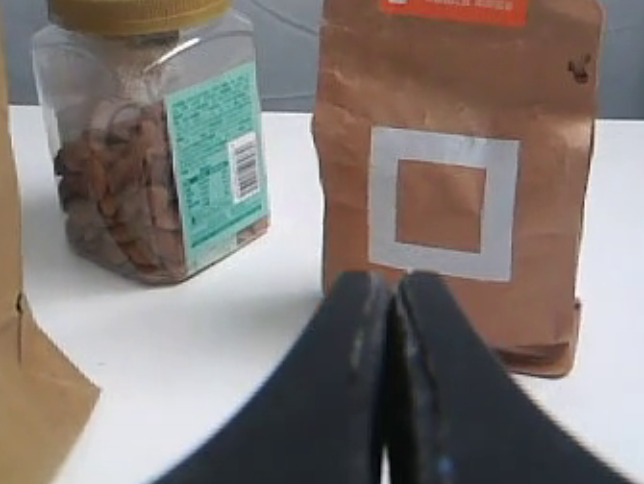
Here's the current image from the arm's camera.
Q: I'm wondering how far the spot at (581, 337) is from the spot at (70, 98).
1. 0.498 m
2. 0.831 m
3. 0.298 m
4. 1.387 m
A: 3
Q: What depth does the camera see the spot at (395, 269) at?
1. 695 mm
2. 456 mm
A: 2
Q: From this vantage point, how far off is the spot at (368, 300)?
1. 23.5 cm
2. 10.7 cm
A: 2
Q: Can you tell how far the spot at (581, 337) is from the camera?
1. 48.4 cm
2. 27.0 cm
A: 1
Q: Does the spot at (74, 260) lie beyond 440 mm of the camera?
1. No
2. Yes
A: 2
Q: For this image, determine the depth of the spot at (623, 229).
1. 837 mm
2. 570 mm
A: 2
